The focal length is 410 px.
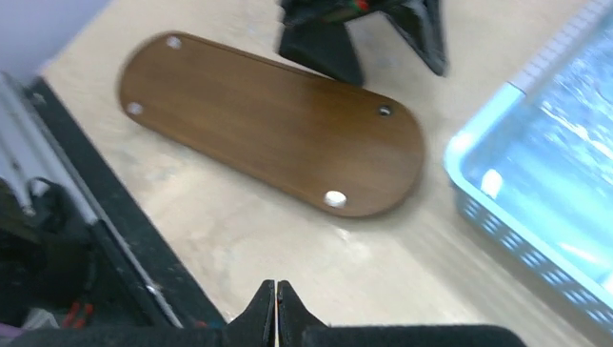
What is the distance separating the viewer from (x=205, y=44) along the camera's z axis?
40.6 centimetres

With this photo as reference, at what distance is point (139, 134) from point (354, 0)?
0.868 ft

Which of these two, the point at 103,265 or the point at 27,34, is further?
the point at 27,34

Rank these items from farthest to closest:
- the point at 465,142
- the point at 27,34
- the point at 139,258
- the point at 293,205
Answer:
the point at 27,34 → the point at 139,258 → the point at 293,205 → the point at 465,142

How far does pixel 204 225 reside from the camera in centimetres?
35.8

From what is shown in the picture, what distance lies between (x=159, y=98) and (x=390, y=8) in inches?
9.43

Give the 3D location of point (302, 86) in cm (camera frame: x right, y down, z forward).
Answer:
(-0.4, -7.4, 35.4)

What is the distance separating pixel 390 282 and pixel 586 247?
0.129 metres

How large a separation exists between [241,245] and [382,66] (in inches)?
7.72

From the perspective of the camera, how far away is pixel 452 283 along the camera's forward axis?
0.961 feet

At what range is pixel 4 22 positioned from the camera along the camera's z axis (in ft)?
1.503

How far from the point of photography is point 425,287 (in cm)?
29.7

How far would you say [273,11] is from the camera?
419 mm

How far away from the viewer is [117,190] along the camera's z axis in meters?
0.401

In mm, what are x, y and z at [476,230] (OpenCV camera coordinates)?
(121, 41, 302)

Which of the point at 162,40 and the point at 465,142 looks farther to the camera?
the point at 162,40

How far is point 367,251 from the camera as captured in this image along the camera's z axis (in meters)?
0.316

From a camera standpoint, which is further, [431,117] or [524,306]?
[431,117]

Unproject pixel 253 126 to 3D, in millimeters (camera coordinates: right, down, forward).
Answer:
(-45, -40, 351)

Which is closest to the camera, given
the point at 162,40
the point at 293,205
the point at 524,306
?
the point at 524,306

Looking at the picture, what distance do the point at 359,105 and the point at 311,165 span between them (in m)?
0.062

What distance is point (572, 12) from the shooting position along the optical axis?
0.339 meters

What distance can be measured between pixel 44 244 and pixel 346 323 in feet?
0.771
